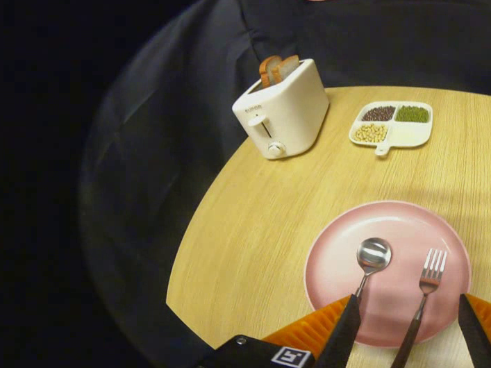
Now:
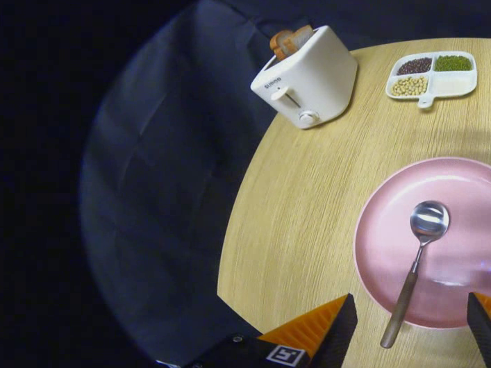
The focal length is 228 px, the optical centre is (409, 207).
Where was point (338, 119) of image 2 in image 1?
[302, 155]
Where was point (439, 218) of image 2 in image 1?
[383, 253]
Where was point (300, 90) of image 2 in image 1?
[274, 121]
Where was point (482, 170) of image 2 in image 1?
[424, 214]
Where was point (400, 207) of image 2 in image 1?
[349, 241]
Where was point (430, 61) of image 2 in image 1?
[393, 110]
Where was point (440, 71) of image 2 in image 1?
[400, 121]
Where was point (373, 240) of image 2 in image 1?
[323, 267]
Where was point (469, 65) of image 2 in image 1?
[426, 117]
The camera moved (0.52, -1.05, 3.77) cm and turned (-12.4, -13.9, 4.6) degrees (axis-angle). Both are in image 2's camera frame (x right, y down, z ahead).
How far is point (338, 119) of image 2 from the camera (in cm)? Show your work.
Match in image 1: (302, 155)
Lens distortion: too large to triangulate
Depth by eye ≈ 37.8 cm
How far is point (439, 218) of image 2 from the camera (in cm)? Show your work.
Match in image 1: (383, 253)
Lens distortion: too large to triangulate
Depth by eye ≈ 25.5 cm
